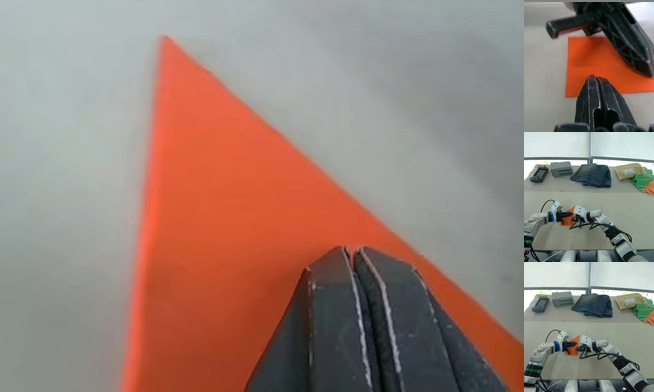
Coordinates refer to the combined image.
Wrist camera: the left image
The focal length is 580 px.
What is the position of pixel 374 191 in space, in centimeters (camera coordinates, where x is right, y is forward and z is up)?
(2.4, 12.2, 0.1)

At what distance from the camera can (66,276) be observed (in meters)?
0.10

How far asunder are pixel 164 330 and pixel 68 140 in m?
0.05

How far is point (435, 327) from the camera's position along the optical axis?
0.07 meters

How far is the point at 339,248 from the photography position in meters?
0.09

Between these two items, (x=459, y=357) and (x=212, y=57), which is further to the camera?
(x=212, y=57)

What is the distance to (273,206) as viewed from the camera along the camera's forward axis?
0.354 feet

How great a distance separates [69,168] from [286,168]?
1.64 inches

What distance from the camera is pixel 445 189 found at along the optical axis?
126 millimetres

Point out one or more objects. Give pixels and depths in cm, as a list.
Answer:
- paper (211,263): 9.8 cm

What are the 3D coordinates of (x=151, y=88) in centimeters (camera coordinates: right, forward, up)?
(-2.3, 12.6, 2.3)

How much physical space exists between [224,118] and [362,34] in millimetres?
54

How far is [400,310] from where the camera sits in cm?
6.8

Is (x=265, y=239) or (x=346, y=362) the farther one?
(x=265, y=239)

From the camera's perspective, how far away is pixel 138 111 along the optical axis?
0.399ft

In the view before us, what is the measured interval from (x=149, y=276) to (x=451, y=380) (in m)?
0.05

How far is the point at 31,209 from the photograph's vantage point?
0.11m

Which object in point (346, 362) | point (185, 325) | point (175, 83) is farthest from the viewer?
point (175, 83)
